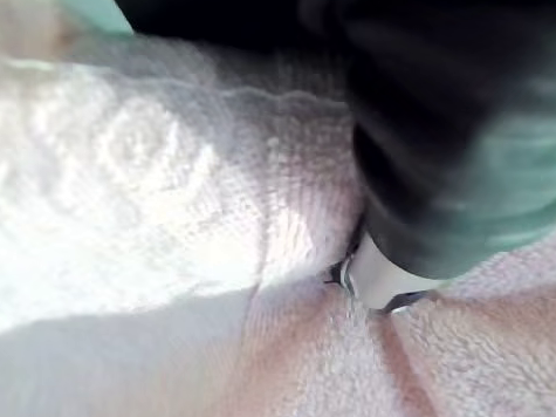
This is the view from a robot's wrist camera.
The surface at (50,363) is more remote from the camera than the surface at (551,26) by 4 inches.
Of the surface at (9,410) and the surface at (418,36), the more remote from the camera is the surface at (9,410).
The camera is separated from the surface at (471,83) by 2 inches.
